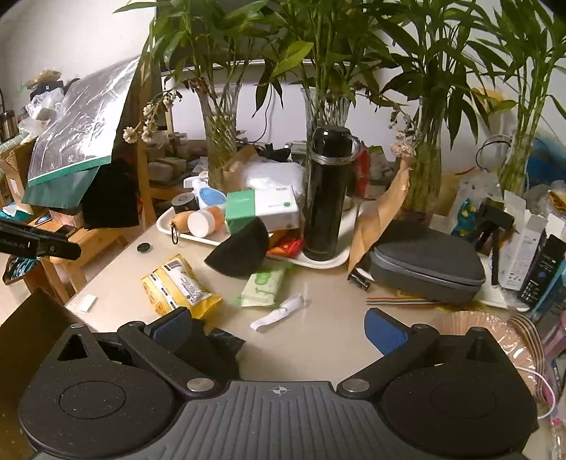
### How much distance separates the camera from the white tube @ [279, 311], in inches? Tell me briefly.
Around 15.6 inches.

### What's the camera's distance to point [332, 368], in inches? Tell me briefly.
It's roughly 12.8 inches from the lens.

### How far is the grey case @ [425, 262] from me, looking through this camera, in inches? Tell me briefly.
I'd say 14.6 inches.

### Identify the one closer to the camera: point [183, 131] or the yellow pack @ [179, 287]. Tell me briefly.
It's the yellow pack @ [179, 287].

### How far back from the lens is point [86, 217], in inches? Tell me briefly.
About 24.3 inches.

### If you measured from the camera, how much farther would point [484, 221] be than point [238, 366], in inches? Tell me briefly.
By about 3.7 inches.

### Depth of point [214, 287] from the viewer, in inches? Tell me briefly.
Its depth is about 17.4 inches.

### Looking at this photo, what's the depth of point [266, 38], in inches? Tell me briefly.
Approximately 17.7 inches.

